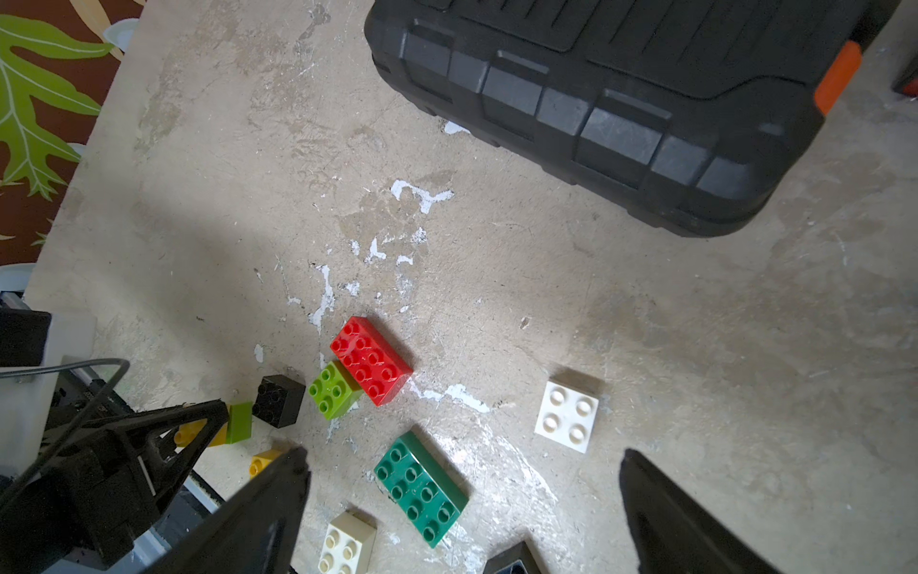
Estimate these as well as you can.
Prompt: vertical gripper-frame offset to the black case at pixel x=655, y=98 (cm)? Roughly is fine.
Response: 9 centimetres up

Prompt: Need the left-right offset of the black case at pixel x=655, y=98 wrt the fingertips. Use cm. Roughly is fine.
Response: 10 centimetres to the right

Prompt: depth of the black case at pixel x=655, y=98
Use cm. Roughly is fine.
Response: approx. 16 centimetres

